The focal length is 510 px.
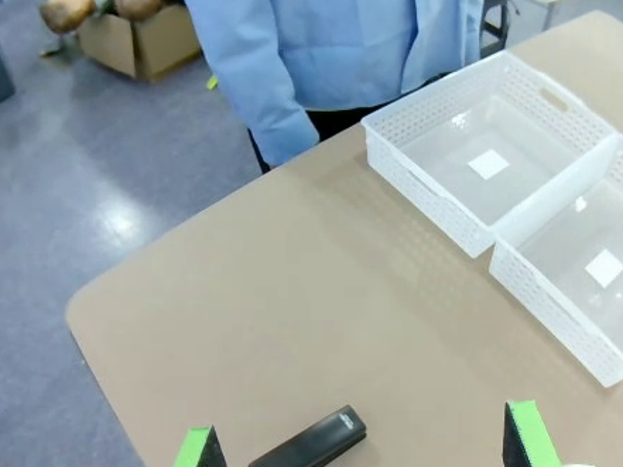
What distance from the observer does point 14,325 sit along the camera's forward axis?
1.562m

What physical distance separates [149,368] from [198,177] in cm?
146.8

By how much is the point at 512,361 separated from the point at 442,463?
0.136 m

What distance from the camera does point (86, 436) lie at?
1.324 metres

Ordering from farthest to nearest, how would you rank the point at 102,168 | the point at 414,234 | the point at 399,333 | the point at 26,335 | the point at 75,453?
1. the point at 102,168
2. the point at 26,335
3. the point at 75,453
4. the point at 414,234
5. the point at 399,333

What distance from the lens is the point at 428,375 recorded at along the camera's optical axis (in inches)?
19.69

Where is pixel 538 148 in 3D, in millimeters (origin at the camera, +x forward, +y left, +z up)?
(686, -326, 128)

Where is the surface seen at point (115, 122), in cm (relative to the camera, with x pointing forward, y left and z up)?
(215.3, 87.5, 51.1)

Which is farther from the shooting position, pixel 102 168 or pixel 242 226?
pixel 102 168

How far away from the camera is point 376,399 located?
48.8 centimetres

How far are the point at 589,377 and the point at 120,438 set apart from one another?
1.272 m

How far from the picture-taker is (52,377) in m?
1.441

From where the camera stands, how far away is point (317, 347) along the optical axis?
524 mm

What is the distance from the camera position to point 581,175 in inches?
23.47

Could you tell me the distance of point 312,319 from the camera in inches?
21.39

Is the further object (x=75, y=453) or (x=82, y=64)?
(x=82, y=64)

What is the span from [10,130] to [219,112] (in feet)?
3.580

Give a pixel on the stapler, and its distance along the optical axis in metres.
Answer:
(310, 455), 0.418 metres
